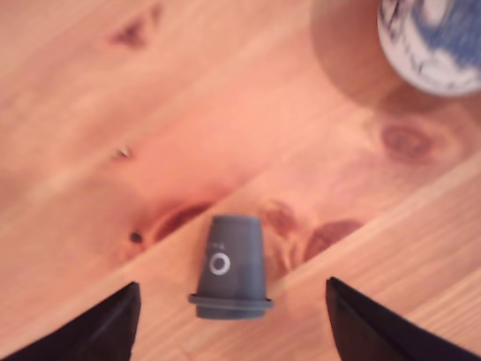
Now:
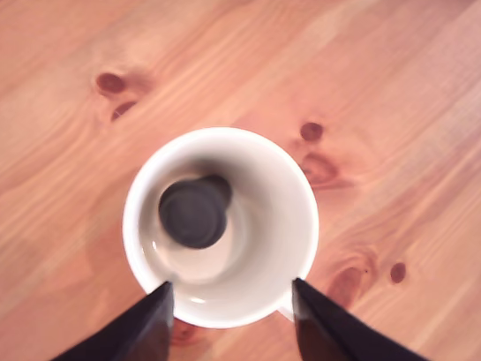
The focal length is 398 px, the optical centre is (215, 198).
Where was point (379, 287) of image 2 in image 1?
out of view
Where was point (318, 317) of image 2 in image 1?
on the gripper
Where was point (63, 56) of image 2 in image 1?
out of view
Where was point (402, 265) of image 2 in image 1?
out of view
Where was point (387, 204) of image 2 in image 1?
out of view
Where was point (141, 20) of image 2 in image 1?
out of view
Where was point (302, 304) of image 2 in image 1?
on the gripper
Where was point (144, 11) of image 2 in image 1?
out of view
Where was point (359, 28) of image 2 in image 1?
out of view
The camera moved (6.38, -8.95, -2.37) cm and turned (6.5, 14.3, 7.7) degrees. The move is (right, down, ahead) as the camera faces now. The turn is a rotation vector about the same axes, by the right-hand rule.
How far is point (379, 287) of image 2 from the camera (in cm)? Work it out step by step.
In image 1: out of view, so can't triangulate
Depth by eye ≈ 29.2 cm
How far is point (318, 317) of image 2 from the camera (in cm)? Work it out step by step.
In image 1: it moves with the camera, so can't triangulate
Depth by eye ≈ 10.2 cm
